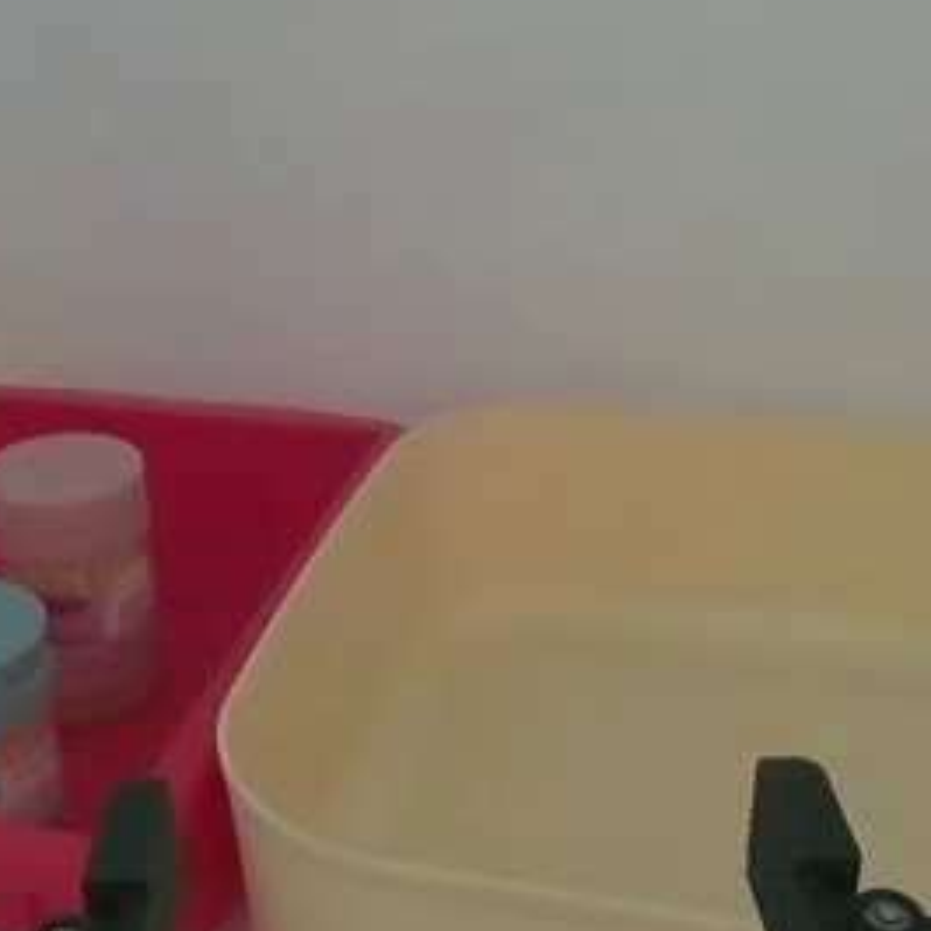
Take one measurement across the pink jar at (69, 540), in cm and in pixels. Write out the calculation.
Real size ≈ 8.9 cm
Opposite edges: (54, 435), (95, 719)
Apparent size = √((95 − 54)² + (719 − 435)²) = 287 px
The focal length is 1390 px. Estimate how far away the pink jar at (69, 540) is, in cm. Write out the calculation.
Distance = focal length × real size / apparent size = 1390 × 8.9 / 287 = 43.1 cm
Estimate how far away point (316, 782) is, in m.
0.383
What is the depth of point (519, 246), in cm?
51.1
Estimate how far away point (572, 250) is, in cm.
50.7
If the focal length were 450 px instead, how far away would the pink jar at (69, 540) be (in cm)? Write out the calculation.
Distance = focal length × real size / apparent size = 450 × 8.9 / 287 = 14.0 cm
